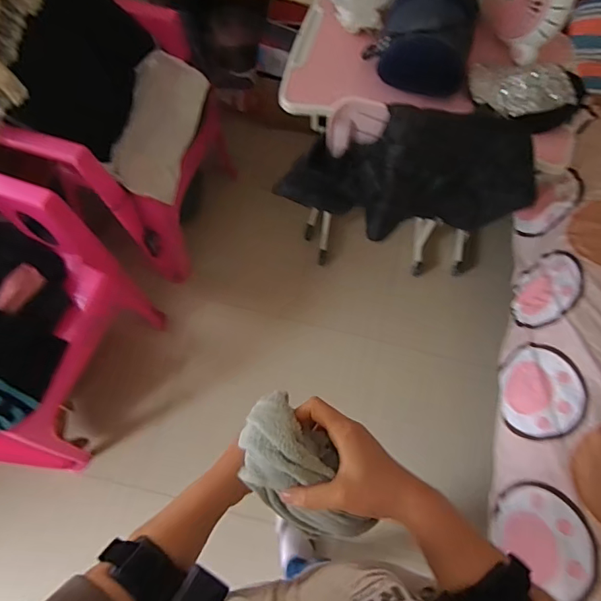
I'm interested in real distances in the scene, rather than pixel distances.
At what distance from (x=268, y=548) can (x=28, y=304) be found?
81.8 cm

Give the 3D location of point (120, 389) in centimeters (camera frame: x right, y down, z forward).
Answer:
(-51.1, 25.5, 135.7)

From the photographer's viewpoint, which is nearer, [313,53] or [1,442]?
[1,442]

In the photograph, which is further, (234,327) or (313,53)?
(234,327)

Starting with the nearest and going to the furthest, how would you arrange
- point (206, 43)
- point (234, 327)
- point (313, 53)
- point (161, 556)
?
point (161, 556) → point (313, 53) → point (234, 327) → point (206, 43)

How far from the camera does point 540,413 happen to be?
97.9cm

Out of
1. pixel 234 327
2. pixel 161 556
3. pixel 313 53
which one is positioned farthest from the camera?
pixel 234 327

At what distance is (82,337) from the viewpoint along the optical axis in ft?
3.54

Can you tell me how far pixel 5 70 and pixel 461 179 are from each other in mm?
974

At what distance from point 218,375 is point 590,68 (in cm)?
142.4

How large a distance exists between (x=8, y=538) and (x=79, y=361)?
0.94 meters

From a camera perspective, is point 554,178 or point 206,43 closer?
point 554,178

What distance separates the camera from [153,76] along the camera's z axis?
1.30 m

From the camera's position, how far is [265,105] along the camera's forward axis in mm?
1689

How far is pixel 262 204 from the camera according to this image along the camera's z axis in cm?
159.8

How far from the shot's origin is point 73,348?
1064 mm

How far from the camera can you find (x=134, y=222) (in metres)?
1.26

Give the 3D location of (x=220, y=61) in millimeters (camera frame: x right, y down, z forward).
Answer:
(-283, -860, 1661)

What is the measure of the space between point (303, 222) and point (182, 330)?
0.55 metres

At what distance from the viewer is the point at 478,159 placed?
2.902 feet

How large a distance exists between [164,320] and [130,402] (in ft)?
0.83

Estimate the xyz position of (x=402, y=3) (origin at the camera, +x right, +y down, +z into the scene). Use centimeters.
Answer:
(22.8, -65.8, 99.4)

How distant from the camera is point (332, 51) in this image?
1.06 m
